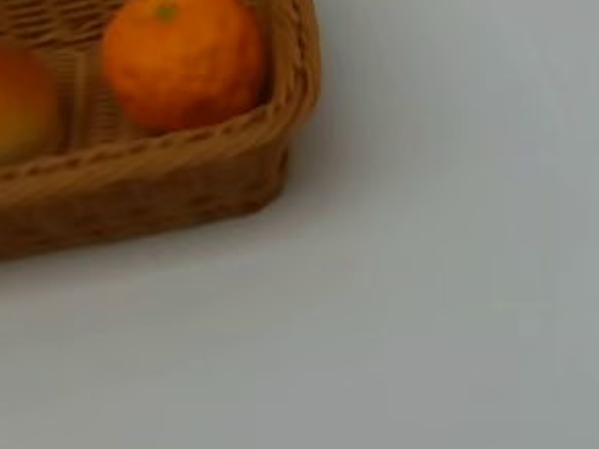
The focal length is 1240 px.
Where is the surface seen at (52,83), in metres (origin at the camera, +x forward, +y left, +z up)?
(0.560, 0.109, 0.062)

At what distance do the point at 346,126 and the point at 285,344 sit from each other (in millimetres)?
128

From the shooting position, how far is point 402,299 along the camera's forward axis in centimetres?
49.4

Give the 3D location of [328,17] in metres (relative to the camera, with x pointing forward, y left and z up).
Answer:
(0.634, -0.015, 0.105)

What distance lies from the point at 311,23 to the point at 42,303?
163 mm

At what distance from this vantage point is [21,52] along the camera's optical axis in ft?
1.837

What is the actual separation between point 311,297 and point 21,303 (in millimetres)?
125

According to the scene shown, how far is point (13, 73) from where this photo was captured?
0.541 meters

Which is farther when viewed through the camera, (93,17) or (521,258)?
(93,17)

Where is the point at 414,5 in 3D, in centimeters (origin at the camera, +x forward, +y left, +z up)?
(62.8, -5.8, 11.1)

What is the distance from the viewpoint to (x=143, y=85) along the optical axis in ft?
1.723

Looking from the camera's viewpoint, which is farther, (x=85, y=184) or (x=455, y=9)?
(x=455, y=9)

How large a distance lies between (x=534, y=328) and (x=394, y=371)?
0.057 meters

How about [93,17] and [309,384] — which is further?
[93,17]

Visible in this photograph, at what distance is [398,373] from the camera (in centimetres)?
46.9

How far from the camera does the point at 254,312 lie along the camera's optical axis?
0.505 meters

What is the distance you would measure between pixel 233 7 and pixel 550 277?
181 mm

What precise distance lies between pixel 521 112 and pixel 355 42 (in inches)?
3.98

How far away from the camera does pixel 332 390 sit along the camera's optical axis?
0.469m

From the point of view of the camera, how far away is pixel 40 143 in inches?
21.31

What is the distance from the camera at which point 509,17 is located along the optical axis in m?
0.607
